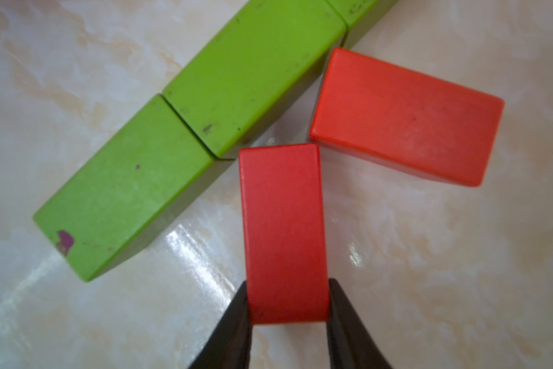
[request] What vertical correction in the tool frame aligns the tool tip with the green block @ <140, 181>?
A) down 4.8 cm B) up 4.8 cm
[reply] B
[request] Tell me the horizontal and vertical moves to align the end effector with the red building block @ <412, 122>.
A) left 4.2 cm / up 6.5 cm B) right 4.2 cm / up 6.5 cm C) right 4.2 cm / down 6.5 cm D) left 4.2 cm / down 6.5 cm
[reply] B
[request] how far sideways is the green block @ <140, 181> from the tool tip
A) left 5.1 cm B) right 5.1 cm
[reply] A
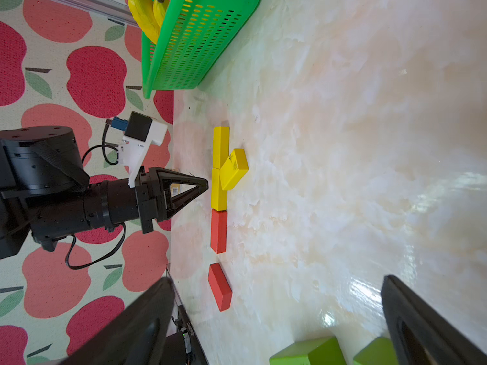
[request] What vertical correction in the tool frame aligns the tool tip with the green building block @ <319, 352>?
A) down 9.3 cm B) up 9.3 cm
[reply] A
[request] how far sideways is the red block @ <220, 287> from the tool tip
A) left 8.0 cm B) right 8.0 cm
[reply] A
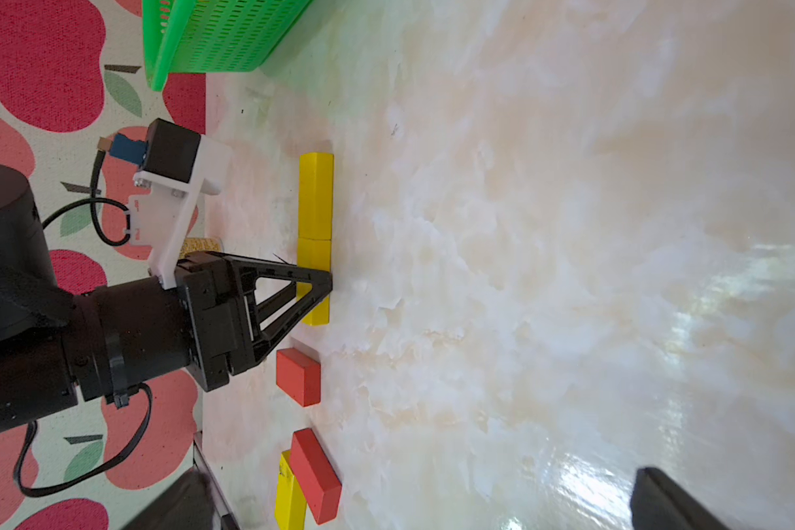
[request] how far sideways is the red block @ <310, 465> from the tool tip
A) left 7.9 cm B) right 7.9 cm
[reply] A
